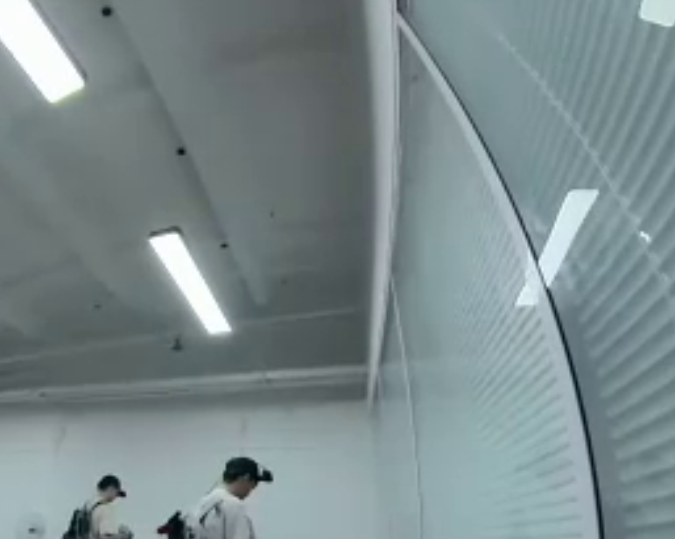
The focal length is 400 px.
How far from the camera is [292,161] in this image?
9.274ft

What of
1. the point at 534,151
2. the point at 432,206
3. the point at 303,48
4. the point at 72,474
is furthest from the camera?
the point at 72,474

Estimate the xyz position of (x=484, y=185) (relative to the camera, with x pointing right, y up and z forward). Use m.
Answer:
(0.265, 0.156, 0.765)

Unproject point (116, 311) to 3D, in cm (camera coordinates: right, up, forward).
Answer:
(-252.1, -37.7, 416.4)

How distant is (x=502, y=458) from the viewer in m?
0.68

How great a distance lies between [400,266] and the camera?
5.722 ft

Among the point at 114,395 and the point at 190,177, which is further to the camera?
the point at 114,395

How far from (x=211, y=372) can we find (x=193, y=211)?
1.83m

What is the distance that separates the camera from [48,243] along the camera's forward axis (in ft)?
10.36

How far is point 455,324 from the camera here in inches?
39.49

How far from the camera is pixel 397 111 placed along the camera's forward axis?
1.25 metres

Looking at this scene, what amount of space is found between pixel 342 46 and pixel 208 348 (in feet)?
10.67

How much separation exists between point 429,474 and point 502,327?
0.78m

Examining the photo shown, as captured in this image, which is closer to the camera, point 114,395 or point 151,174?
point 151,174

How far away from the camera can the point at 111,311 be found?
415.2cm

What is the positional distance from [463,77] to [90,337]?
521.3cm

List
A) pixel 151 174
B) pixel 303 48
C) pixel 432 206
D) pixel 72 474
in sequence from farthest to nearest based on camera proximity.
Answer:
pixel 72 474 → pixel 151 174 → pixel 303 48 → pixel 432 206

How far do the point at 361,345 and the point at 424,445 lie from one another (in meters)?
2.78

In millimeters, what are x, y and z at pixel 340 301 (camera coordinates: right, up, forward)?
(31, -304, 4044)

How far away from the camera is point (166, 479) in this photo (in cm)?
343.7

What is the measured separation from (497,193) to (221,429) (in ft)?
12.56

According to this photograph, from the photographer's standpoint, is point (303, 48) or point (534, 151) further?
point (303, 48)

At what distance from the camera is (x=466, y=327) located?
913mm
